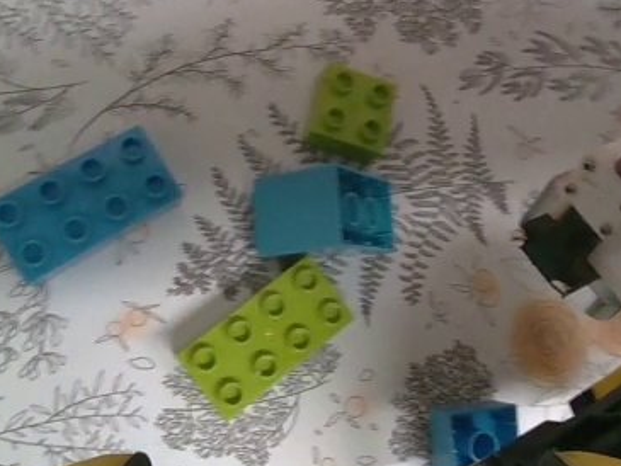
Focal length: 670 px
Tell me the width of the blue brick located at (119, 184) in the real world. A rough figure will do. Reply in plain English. It's about 3 cm across.
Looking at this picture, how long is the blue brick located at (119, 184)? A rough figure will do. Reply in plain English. It measures roughly 6 cm.
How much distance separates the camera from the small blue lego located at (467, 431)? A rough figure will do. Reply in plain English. Its depth is about 27 cm.
